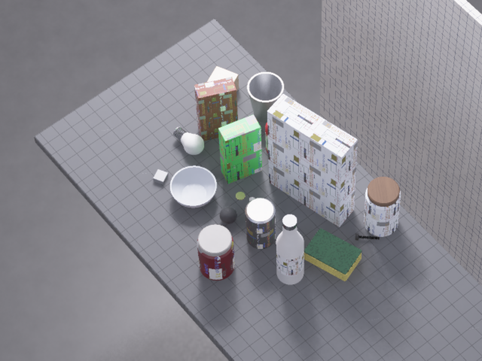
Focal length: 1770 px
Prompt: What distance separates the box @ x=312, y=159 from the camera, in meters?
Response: 3.85 m

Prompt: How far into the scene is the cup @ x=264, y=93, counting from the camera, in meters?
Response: 4.16 m

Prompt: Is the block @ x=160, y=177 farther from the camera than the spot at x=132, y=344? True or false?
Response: false

